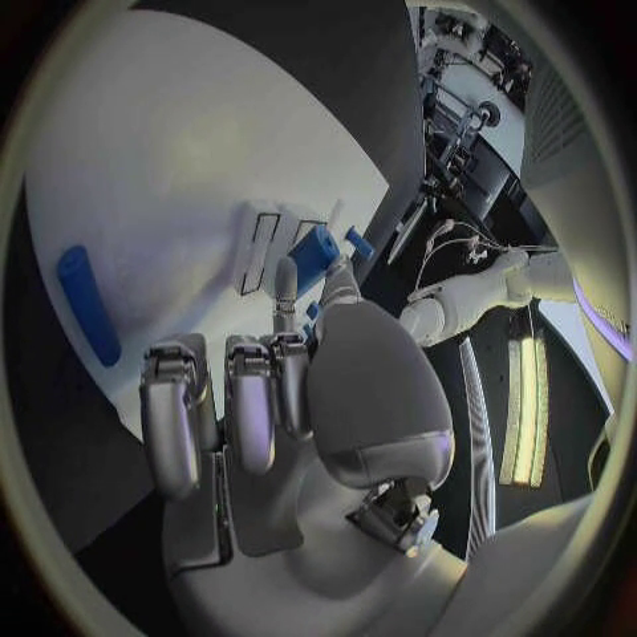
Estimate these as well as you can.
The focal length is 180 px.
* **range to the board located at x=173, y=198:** 6.1 centimeters.
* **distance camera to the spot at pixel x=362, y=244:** 22.8 centimeters.
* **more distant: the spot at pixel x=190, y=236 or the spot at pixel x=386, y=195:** The spot at pixel x=386, y=195.
